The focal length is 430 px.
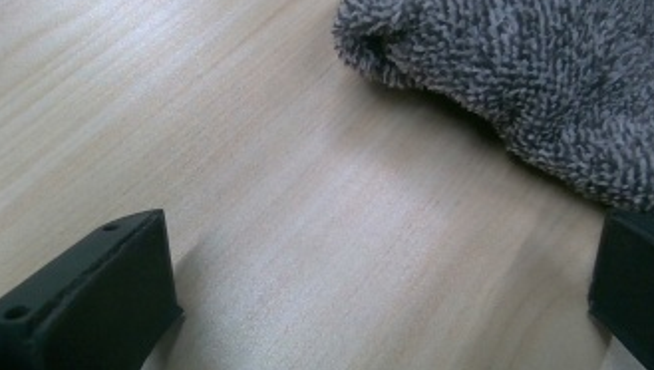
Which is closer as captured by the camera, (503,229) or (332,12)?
(503,229)

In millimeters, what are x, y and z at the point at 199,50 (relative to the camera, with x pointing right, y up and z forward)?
(-39, 42, 136)

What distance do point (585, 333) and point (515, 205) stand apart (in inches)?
1.33

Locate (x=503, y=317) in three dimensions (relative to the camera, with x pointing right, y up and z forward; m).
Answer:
(0.041, -0.031, 0.098)

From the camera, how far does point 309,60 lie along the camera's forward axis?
134 millimetres

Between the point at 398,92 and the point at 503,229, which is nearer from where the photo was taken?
the point at 503,229

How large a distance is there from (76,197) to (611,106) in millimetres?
135

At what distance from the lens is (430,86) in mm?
101

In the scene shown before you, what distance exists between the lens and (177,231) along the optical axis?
10.8 centimetres

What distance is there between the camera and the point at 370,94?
0.419ft

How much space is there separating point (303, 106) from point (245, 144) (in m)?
0.020

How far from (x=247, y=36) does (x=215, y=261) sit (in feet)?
0.242

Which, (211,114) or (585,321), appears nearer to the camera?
(585,321)

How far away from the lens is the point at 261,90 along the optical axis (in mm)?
129

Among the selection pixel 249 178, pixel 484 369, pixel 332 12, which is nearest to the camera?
pixel 484 369

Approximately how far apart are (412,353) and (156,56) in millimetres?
113

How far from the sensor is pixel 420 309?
99 millimetres

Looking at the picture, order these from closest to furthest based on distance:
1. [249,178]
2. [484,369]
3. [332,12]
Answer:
[484,369]
[249,178]
[332,12]

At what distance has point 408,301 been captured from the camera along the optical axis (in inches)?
3.92

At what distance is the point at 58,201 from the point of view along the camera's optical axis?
0.113 m

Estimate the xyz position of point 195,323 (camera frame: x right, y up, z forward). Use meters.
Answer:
(-0.030, -0.032, 0.098)

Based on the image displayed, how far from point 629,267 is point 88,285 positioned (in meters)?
0.091

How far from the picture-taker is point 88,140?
12.1 cm
